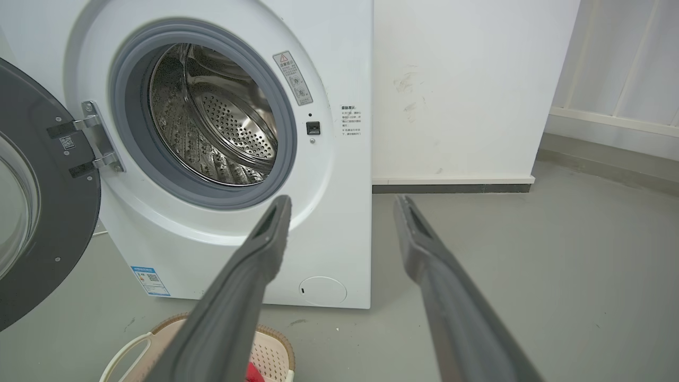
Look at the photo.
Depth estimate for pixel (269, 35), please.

377mm or so.

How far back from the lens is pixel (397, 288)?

Estimated at 742mm.

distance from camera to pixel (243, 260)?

Maybe 80mm.

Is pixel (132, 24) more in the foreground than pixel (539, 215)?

yes

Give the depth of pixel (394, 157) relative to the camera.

1083mm or so.

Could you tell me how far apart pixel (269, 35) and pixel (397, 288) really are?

That's roughly 679mm.

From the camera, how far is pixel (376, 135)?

About 1045mm.

